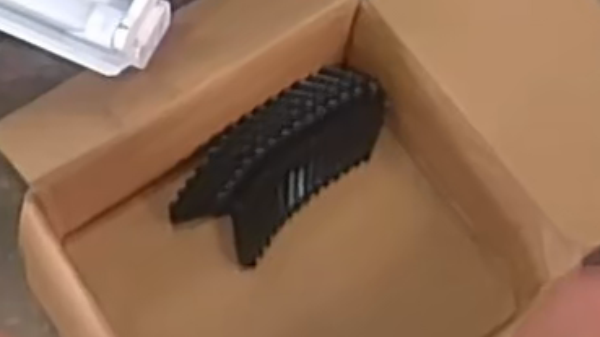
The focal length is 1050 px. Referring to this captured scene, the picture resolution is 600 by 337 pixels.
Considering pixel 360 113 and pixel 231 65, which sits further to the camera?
pixel 360 113

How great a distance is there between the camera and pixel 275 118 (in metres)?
0.900

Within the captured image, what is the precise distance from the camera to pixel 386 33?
2.762 ft

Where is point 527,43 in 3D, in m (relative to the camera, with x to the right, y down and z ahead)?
(0.173, -0.096, 0.816)

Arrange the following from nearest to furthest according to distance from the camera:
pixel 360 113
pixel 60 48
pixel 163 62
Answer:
pixel 60 48 → pixel 163 62 → pixel 360 113

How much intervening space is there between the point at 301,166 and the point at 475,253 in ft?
0.541

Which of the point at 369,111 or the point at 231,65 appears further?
the point at 369,111

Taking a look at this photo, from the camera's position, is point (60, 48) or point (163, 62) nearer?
point (60, 48)

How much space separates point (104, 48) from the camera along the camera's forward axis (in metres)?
0.747

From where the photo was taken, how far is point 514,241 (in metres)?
0.866

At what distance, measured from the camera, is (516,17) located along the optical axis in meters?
0.817

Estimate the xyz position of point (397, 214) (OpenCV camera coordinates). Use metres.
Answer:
(0.084, 0.039, 0.922)

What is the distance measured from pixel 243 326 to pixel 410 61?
257 millimetres

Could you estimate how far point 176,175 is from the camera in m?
0.895

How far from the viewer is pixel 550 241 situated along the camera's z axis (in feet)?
2.665

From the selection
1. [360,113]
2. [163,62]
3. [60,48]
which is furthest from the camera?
[360,113]

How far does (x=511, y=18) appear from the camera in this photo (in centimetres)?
81.7

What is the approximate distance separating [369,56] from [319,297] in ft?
0.681

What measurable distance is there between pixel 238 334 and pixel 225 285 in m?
0.041

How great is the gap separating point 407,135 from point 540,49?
157 millimetres

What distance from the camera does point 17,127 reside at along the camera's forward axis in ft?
2.734

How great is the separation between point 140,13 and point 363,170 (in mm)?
266

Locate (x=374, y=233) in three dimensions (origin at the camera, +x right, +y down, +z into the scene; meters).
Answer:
(0.064, 0.056, 0.918)
